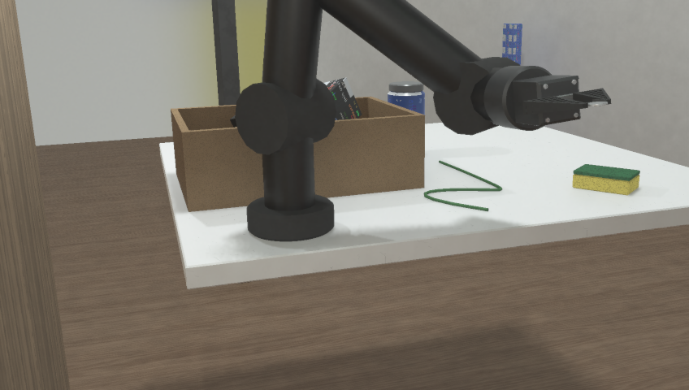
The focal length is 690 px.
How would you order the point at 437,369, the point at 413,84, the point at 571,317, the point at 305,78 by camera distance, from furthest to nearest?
the point at 571,317 > the point at 437,369 > the point at 413,84 > the point at 305,78

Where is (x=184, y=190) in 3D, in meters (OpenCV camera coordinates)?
(-0.251, -0.007, 1.082)

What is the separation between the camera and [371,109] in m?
1.312

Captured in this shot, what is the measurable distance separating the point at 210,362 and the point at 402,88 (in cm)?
105.1

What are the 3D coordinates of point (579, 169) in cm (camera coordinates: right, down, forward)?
(37.8, -4.1, 111.2)

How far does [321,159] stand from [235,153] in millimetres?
134

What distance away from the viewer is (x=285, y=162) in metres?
0.883

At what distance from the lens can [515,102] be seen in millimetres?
762

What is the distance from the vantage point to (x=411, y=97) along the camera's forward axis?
1312 millimetres

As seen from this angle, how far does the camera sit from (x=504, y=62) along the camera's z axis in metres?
0.882

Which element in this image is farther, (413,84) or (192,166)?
(413,84)

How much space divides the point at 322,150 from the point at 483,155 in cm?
42.7

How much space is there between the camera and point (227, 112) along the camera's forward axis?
1257 mm

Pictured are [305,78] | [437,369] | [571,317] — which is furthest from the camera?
[571,317]

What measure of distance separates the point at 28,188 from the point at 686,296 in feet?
6.692

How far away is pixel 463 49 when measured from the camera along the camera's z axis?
0.852 metres

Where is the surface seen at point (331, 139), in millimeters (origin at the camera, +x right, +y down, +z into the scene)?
(-21, -86, 1066)

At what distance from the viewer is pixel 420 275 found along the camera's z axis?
2.542 m

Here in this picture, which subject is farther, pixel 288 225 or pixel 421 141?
pixel 421 141

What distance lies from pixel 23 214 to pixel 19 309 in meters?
0.208

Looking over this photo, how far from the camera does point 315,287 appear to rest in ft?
8.071

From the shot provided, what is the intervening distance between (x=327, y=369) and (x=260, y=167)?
1008mm

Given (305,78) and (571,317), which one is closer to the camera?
(305,78)
